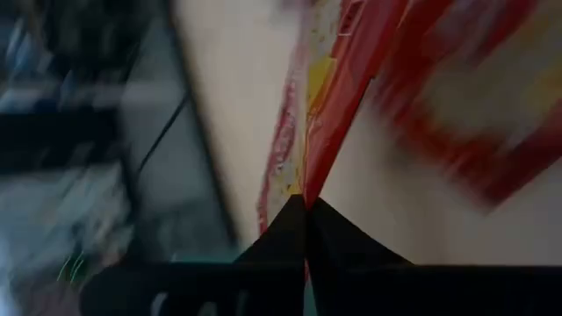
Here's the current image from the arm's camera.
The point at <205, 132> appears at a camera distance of 42 centimetres.
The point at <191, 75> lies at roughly 42 centimetres from the camera.
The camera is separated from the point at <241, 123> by 34 centimetres.
